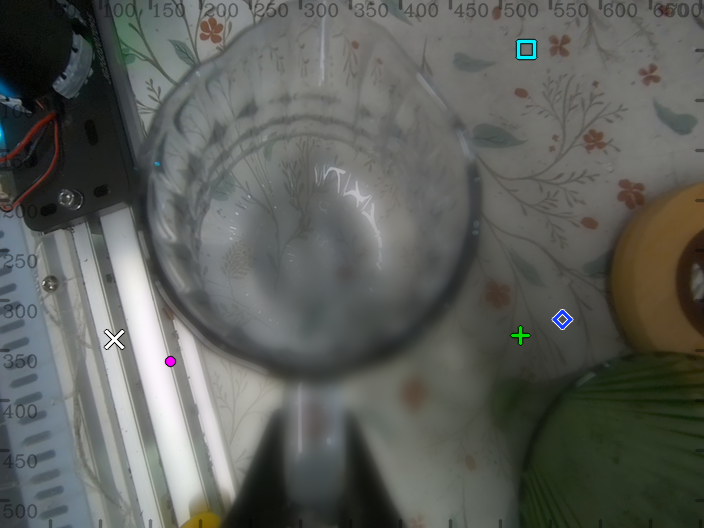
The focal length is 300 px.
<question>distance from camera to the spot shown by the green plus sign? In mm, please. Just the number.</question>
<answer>189</answer>
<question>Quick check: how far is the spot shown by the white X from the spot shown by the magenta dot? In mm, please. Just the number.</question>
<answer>39</answer>
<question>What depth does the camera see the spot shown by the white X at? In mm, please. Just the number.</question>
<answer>169</answer>
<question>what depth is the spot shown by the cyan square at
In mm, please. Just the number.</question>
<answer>195</answer>
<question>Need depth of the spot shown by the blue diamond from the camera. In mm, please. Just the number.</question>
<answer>192</answer>
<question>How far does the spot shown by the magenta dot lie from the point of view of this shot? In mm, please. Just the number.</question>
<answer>172</answer>
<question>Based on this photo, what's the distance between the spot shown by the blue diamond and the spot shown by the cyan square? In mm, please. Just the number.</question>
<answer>155</answer>
